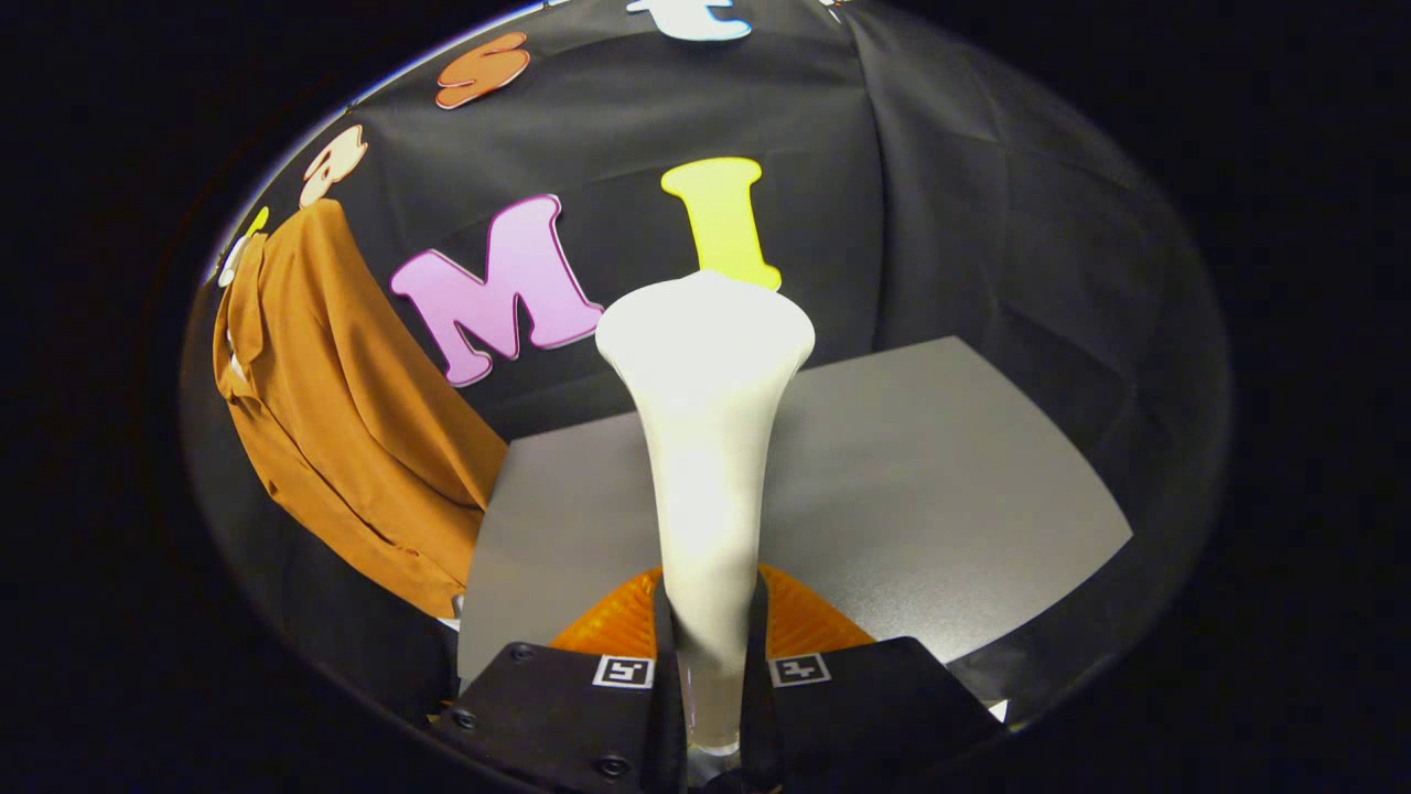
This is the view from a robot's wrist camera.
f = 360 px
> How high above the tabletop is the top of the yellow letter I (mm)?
227 mm
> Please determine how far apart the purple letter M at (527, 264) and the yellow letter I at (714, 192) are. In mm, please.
342 mm
